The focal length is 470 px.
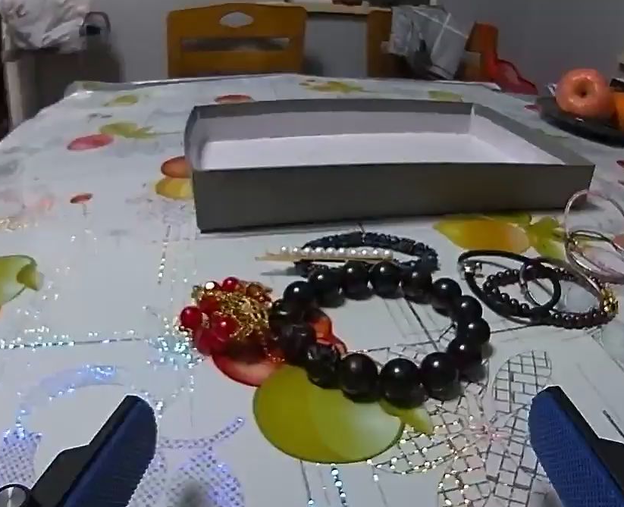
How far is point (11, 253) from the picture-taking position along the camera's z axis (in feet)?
0.80

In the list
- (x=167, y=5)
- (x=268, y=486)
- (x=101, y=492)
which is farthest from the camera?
(x=167, y=5)

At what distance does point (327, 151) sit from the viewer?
1.334 ft

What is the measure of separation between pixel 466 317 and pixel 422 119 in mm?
331

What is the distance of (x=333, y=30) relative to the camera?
1430mm

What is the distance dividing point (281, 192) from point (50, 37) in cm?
121.1

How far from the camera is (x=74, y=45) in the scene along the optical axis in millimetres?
1102

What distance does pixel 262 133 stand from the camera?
1.423 ft

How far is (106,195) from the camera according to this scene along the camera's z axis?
31.8cm

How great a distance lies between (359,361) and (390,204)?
0.485 ft

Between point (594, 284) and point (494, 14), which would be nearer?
point (594, 284)

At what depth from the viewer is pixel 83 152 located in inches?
16.25

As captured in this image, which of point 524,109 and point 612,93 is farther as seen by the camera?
point 524,109

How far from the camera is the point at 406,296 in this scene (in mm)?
217

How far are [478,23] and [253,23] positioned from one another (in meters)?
0.70

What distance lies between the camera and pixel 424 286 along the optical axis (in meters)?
0.21

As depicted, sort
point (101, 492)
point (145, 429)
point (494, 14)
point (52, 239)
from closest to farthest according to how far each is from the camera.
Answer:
point (101, 492)
point (145, 429)
point (52, 239)
point (494, 14)

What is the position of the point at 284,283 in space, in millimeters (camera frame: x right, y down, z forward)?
(-13, 14, 225)

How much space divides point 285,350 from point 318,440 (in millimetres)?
41

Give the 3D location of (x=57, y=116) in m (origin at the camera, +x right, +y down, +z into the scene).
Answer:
(-0.353, -0.190, 0.556)

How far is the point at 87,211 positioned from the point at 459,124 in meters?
0.38

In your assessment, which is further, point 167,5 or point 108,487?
point 167,5

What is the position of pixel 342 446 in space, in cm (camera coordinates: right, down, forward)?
(0.9, 6.2, 14.1)
